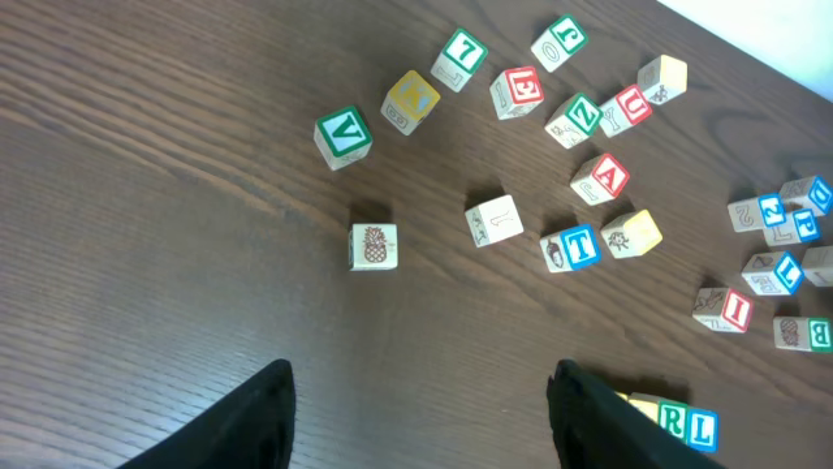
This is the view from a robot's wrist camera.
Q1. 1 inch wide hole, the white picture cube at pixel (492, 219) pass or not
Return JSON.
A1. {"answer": false}

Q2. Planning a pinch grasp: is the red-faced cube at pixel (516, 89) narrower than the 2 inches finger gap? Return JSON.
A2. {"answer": true}

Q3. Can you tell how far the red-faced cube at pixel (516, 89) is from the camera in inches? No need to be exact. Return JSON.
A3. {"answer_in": 13}

